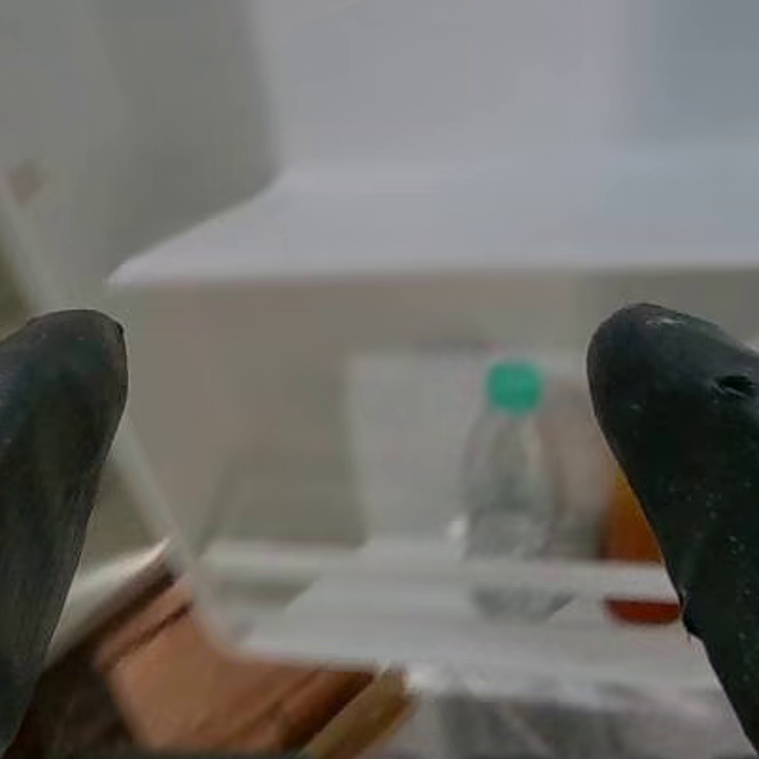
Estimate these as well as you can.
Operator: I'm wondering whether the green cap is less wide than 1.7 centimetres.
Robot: no
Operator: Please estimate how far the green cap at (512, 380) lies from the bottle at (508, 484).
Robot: ~8.3 centimetres
